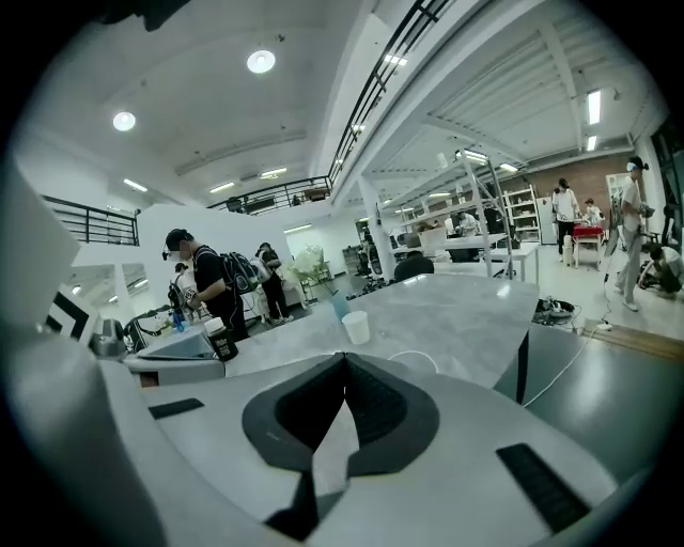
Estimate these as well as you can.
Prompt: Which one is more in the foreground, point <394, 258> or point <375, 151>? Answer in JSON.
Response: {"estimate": "point <375, 151>"}

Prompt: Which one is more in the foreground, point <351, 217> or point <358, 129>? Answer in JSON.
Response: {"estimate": "point <358, 129>"}

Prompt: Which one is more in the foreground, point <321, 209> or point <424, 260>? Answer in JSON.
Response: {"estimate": "point <424, 260>"}

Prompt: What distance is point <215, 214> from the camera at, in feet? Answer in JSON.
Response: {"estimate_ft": 8.6}

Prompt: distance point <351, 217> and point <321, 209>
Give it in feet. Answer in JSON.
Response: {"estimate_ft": 3.8}

